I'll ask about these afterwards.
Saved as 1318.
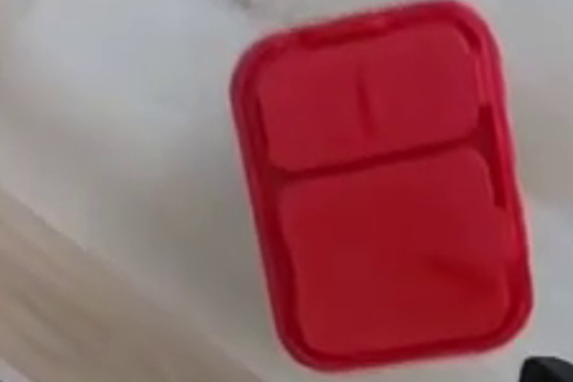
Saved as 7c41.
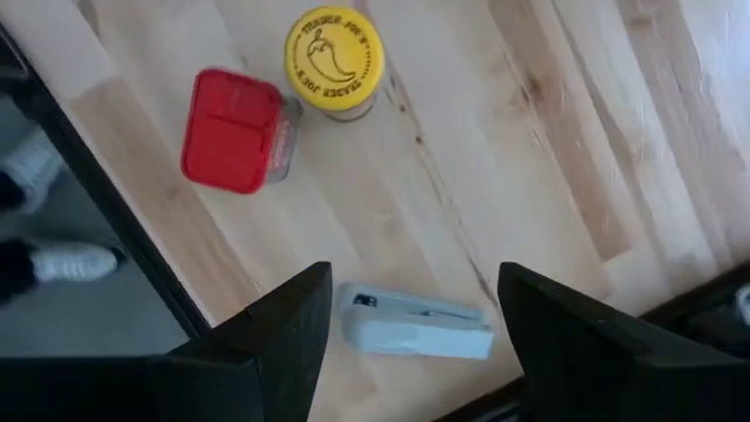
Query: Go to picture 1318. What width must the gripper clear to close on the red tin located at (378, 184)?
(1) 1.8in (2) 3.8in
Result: (1)
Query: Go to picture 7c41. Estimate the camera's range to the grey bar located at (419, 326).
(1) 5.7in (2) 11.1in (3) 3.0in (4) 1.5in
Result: (2)
